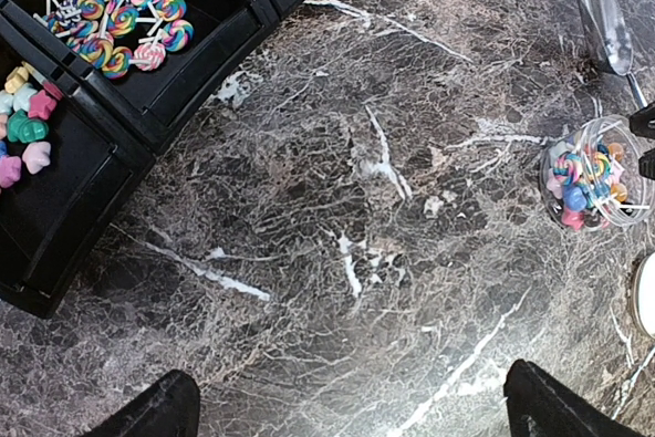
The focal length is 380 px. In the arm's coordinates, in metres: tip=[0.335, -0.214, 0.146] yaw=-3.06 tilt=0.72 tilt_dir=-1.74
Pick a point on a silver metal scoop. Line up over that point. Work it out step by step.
Silver metal scoop: at (609, 38)
Where the gripper would land: (306, 340)
Offset right in the picture ~ 0.286 m
Offset up in the picture ~ 0.249 m
Picture right, in the arm's axes = (cos(yaw), sin(yaw)) = (cos(-3.06), sin(-3.06)) = (-0.997, -0.082)
Picture up, in the arm's axes = (-sin(yaw), cos(yaw)) = (0.082, -0.997)
Move = offset right * picture right + offset up * picture up = 0.286 * (-0.997, -0.082) + 0.249 * (0.082, -0.997) = (-0.265, -0.272) m
Target = tip + move = (0.335, -0.214) + (-0.265, -0.272) = (0.070, -0.486) m
Distance to move = sqrt((-0.265)**2 + (-0.272)**2) = 0.380 m
Lined up already (within 0.02 m)? 0.380 >= 0.02, so no
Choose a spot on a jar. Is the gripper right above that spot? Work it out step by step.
Jar: at (593, 187)
Where the gripper would land: (306, 340)
Offset right in the picture ~ 0.197 m
Offset up in the picture ~ 0.090 m
Picture right, in the arm's axes = (cos(yaw), sin(yaw)) = (cos(-3.06), sin(-3.06)) = (-0.997, -0.082)
Picture up, in the arm's axes = (-sin(yaw), cos(yaw)) = (0.082, -0.997)
Move = offset right * picture right + offset up * picture up = 0.197 * (-0.997, -0.082) + 0.090 * (0.082, -0.997) = (-0.189, -0.106) m
Target = tip + move = (0.335, -0.214) + (-0.189, -0.106) = (0.146, -0.320) m
Distance to move = sqrt((-0.189)**2 + (-0.106)**2) = 0.217 m
Lined up (within 0.02 m)? 0.217 >= 0.02, so no
